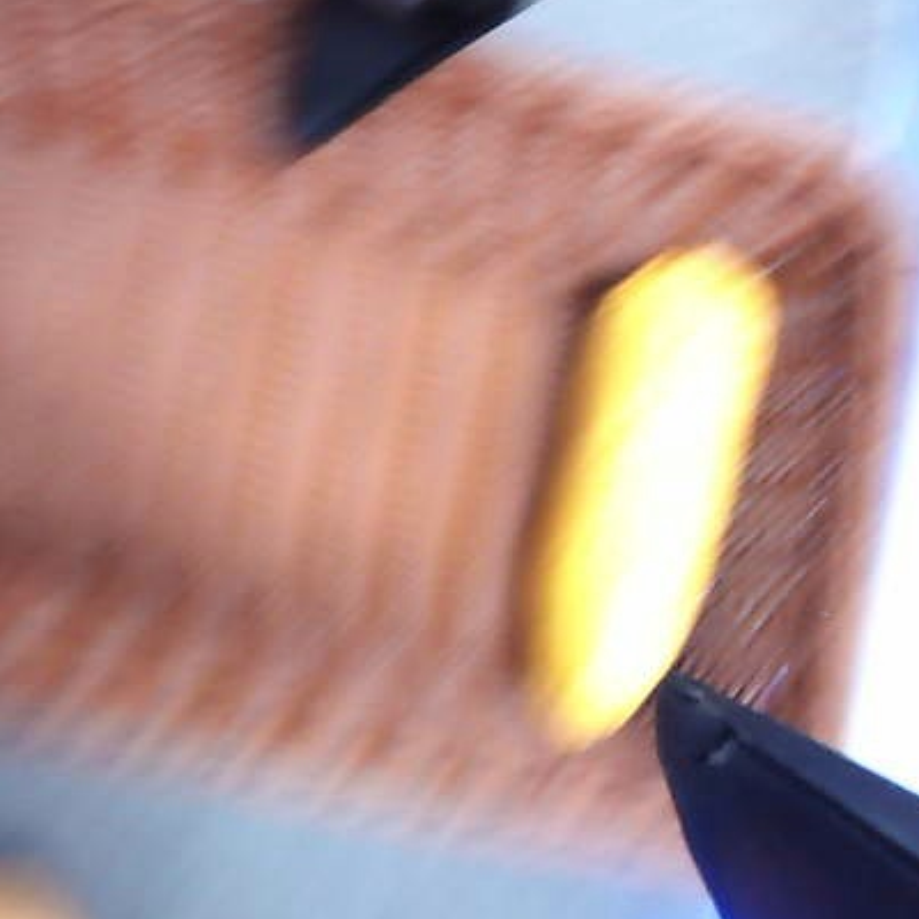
jaw tips to the basket at (x=132, y=407) forward along the gripper's axis:
8 inches
the basket at (x=132, y=407) side relative to gripper (left/right):
Left
